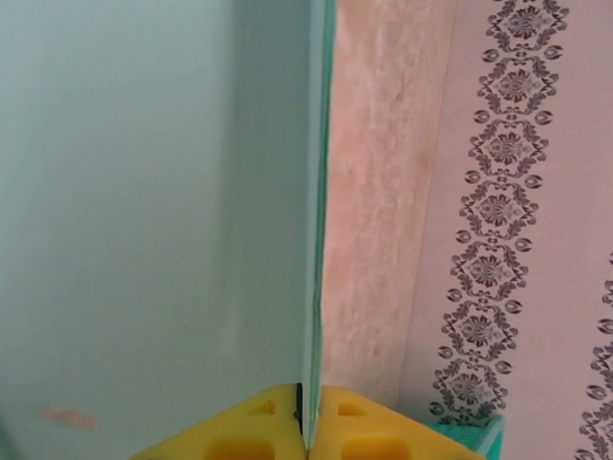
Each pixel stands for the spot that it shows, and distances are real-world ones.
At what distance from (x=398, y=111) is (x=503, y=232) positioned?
162mm

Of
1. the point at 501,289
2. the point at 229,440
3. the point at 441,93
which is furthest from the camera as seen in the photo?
the point at 441,93

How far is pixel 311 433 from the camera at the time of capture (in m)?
0.069

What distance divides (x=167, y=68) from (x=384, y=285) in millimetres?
281

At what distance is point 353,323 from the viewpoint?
1.182ft

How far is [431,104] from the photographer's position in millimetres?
447

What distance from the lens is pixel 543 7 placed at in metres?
0.428

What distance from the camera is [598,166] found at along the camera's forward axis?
40.2 cm

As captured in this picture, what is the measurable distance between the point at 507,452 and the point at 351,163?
0.322 m

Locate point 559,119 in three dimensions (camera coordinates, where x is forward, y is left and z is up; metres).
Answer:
(0.418, -0.231, 0.100)

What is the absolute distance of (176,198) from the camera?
0.190 m

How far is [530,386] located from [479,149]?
23.1 cm

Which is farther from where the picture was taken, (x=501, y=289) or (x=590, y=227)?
(x=501, y=289)

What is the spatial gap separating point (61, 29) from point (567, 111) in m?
0.418

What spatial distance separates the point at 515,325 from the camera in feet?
1.414

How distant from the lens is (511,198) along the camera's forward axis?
0.437 metres

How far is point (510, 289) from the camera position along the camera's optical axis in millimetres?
434

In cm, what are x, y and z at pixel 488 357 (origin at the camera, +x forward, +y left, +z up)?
(44.2, -17.7, -12.4)

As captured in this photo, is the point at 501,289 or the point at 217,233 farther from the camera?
the point at 501,289

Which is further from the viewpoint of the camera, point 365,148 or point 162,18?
point 365,148

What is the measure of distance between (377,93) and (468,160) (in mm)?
163

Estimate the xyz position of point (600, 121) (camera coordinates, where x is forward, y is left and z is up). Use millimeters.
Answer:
(402, -258, 95)

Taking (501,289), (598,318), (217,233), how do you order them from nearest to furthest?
(217,233)
(598,318)
(501,289)
